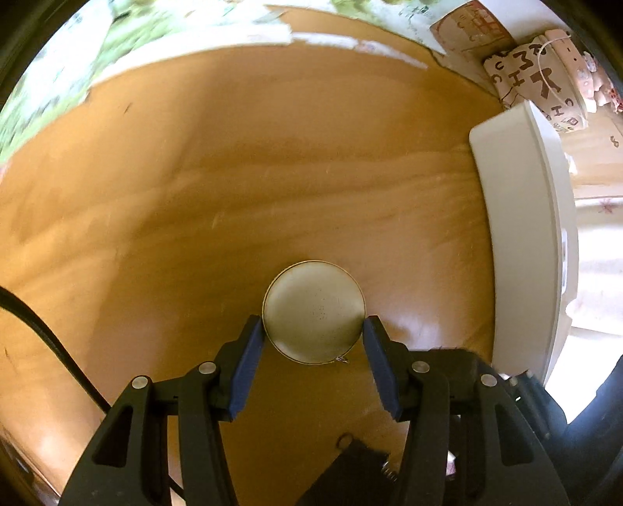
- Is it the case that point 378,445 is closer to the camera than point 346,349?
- No
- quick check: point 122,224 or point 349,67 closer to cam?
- Point 122,224
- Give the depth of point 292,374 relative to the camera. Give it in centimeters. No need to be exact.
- 13 cm
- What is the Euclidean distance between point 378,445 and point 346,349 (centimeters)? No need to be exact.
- 13 cm
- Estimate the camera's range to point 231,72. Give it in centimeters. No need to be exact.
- 11 cm
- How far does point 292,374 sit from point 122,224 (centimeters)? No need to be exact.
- 13 cm
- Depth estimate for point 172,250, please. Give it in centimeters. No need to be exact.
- 11 cm
